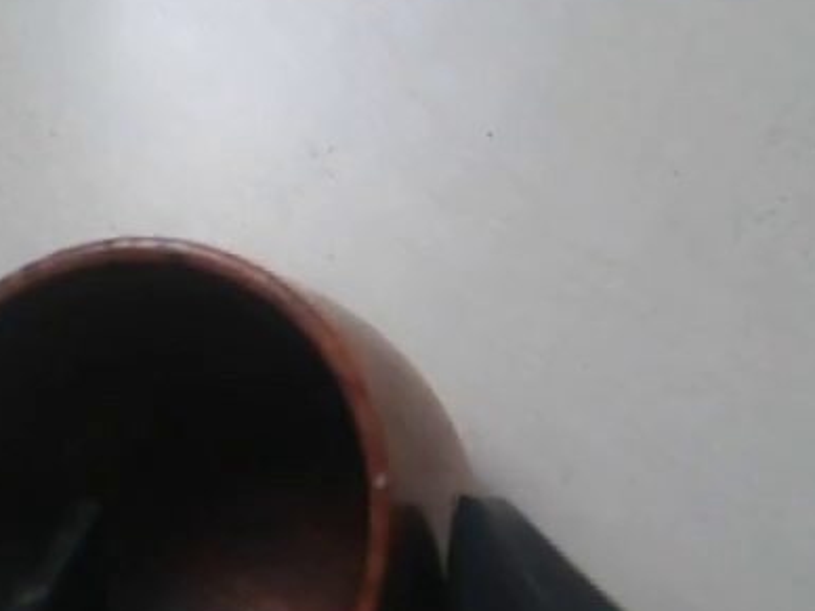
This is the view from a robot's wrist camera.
[request] From the tips of the fingers, how far forward along the approach axis is the wooden cup at (x=272, y=462) (cm)? No need to be exact.
[reply] 5cm
